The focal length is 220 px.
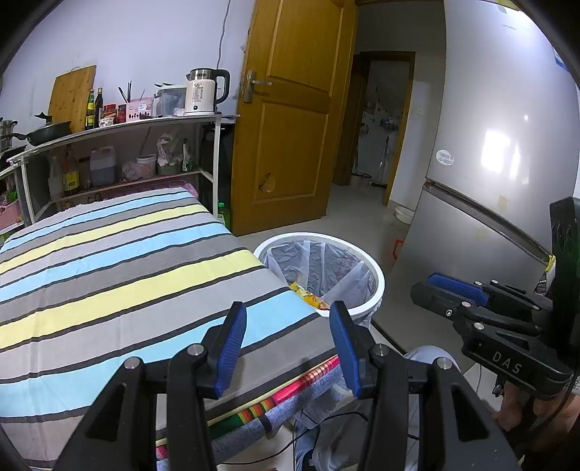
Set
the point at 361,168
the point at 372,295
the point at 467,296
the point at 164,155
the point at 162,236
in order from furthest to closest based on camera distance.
the point at 361,168, the point at 164,155, the point at 372,295, the point at 162,236, the point at 467,296

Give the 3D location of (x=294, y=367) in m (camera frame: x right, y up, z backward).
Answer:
(0.007, -0.102, -0.172)

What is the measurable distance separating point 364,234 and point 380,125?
7.772ft

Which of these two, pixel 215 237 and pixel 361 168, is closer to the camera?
pixel 215 237

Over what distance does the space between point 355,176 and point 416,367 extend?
3.206 metres

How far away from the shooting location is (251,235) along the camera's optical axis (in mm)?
1389

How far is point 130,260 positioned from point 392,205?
8.510 ft

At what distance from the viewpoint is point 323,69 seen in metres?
1.058

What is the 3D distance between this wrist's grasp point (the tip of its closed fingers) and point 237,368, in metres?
0.086

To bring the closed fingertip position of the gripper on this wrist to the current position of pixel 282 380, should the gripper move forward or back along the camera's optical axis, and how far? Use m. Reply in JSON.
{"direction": "forward", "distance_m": 0.027}

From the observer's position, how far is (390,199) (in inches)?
93.34

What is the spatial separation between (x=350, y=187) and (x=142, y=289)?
2.971 meters

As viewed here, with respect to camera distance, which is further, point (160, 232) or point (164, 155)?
point (164, 155)

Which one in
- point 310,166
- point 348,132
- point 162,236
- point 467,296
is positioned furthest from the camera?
point 348,132

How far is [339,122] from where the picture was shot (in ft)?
4.517

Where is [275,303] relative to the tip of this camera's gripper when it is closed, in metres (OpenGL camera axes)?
(-0.013, -0.026, -0.113)

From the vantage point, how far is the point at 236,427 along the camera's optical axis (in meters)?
0.122

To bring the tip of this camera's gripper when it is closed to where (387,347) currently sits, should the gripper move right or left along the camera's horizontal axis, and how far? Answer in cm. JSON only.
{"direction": "right", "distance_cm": 4.0}

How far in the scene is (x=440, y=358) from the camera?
0.216ft

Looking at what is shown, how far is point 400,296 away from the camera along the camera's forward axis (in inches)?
28.46

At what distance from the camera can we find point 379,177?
3.279 meters

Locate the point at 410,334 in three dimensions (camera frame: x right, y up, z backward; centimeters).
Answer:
(47.5, -32.7, -71.5)

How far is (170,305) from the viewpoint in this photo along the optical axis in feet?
0.700

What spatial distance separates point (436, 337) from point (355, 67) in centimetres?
298.4

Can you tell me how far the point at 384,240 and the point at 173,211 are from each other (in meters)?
1.556

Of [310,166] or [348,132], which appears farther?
[348,132]

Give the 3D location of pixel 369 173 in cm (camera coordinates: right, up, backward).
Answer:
(129.6, 119.4, -320.6)
